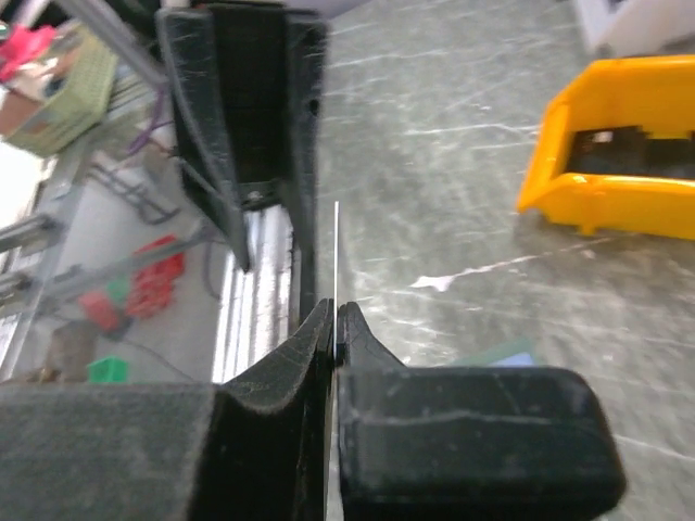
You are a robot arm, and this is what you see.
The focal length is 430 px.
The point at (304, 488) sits 2.6in from the camera.
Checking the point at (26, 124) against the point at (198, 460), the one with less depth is the point at (198, 460).
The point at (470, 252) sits 15.6in from the camera.
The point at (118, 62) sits 38.0in from the camera.
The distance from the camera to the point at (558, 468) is 1.2in.
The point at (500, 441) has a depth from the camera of 1.2in.
